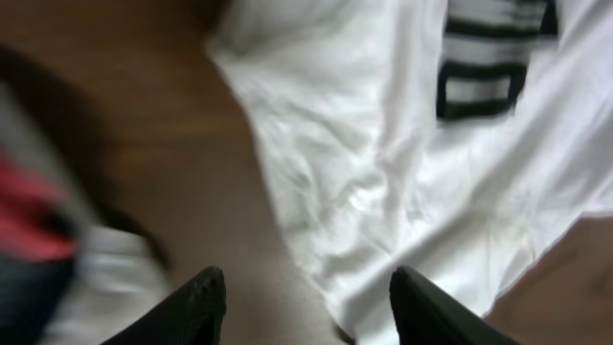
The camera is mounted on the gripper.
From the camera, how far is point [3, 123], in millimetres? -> Approximately 178 mm
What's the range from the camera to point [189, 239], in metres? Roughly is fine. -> Approximately 0.22 m
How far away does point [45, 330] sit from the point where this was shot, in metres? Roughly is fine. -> Approximately 0.16 m
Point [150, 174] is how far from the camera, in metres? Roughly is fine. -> Approximately 0.21 m
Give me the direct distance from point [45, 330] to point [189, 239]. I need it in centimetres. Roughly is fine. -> Approximately 9 cm
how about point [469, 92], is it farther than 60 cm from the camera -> No
